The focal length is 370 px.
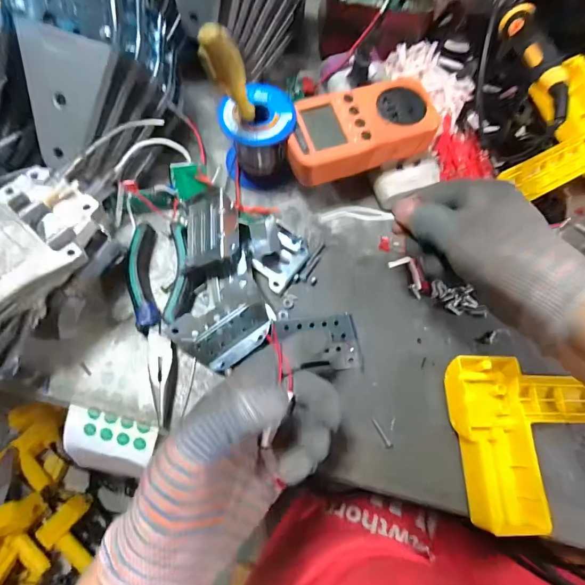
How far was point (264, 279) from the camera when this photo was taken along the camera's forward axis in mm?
315

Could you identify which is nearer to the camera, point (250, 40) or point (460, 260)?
point (460, 260)

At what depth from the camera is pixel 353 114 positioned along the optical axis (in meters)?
0.31

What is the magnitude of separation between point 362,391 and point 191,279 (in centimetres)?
16.2

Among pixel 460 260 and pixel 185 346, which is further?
pixel 185 346

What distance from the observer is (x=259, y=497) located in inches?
8.42

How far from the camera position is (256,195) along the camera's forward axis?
1.151 feet

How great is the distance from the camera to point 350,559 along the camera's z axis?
0.39 metres

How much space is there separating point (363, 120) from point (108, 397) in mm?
297

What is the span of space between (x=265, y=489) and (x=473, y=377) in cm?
17.9

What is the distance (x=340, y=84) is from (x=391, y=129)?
9.8 cm

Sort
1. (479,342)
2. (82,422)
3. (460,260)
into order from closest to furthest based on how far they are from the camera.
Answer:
(460,260)
(82,422)
(479,342)

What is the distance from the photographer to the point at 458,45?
16.37 inches

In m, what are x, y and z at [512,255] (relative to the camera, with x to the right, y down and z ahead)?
(0.120, -0.020, 0.203)

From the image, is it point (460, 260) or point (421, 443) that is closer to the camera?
point (460, 260)

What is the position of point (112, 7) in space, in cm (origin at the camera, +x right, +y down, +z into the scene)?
(-11.5, -18.1, 23.7)

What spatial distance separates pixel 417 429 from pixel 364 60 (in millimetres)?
319

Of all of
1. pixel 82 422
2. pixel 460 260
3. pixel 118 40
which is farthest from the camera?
pixel 82 422

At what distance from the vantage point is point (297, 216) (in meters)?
0.34

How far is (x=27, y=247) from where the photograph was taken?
0.23 m

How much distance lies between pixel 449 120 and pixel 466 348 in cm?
21.6

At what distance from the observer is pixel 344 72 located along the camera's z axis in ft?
1.21

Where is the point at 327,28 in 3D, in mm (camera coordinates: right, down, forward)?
(36, -268, 379)
